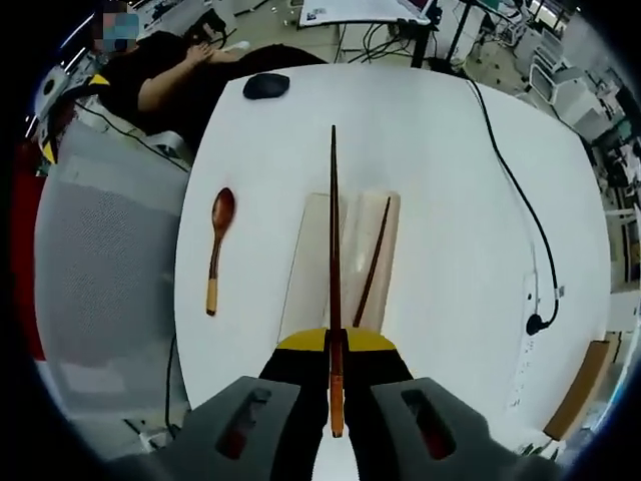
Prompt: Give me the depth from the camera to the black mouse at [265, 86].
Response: The black mouse at [265, 86] sits about 31.3 centimetres away.

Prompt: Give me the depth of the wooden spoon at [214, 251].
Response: The wooden spoon at [214, 251] sits about 26.4 centimetres away.

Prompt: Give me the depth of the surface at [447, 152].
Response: The surface at [447, 152] sits about 28.0 centimetres away.

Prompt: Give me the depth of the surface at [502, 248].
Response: The surface at [502, 248] sits about 24.2 centimetres away.

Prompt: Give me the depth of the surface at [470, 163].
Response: The surface at [470, 163] sits about 27.4 centimetres away.

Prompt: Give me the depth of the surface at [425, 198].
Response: The surface at [425, 198] sits about 26.7 centimetres away.

